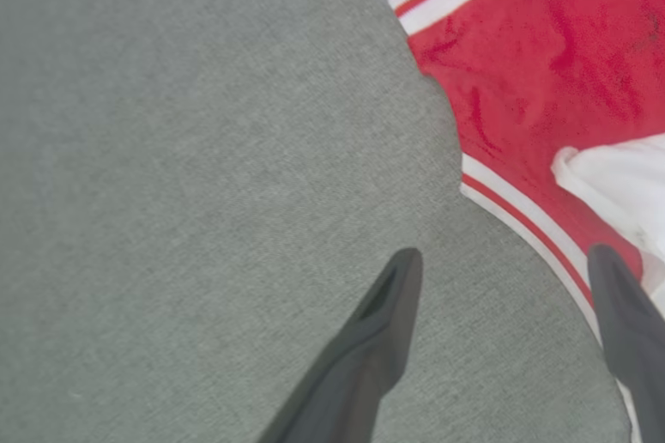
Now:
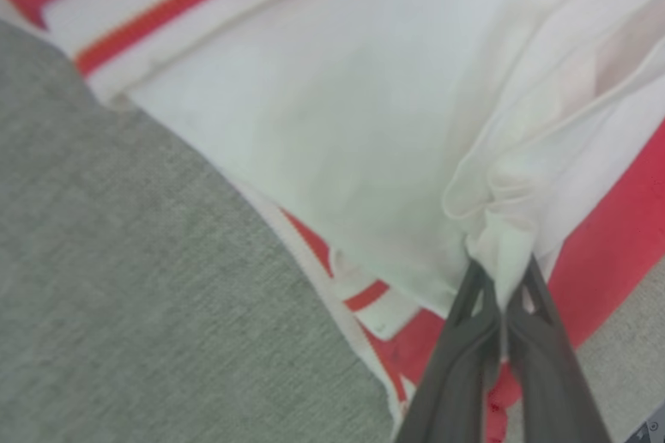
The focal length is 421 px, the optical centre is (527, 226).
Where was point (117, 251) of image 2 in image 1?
[500, 325]
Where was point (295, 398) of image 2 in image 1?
[573, 425]
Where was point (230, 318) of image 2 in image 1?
[549, 371]
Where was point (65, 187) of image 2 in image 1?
[482, 288]
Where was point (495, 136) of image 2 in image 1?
out of view
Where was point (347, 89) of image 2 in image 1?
[637, 253]
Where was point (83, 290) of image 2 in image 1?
[478, 344]
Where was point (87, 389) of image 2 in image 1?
[465, 401]
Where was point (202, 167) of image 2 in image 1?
[553, 285]
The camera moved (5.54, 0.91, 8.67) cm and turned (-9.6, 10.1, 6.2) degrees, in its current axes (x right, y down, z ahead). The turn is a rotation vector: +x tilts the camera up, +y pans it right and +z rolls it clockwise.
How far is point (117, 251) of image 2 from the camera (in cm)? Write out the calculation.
Same point in image 1: (500, 325)
Lens distortion: too large to triangulate
Depth by eye ~ 9.3 cm
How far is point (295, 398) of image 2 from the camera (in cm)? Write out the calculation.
Same point in image 1: (573, 425)
Lens distortion: small
With the camera's turn undone = (573, 425) rotated by (9.6, -10.1, -6.2) degrees = (514, 342)
Parallax in x = 514 - 295 = 219 px
Pixels from centre = 514 - 527 = -13 px
Depth = (focal length * move right - pixels from centre * move ahead) / parallax = (421 * 5.54 - (-13) * 8.67) / 219 = (2332.34 - (-112.71)) / 219 = 2445.05 / 219 = 11.2 cm
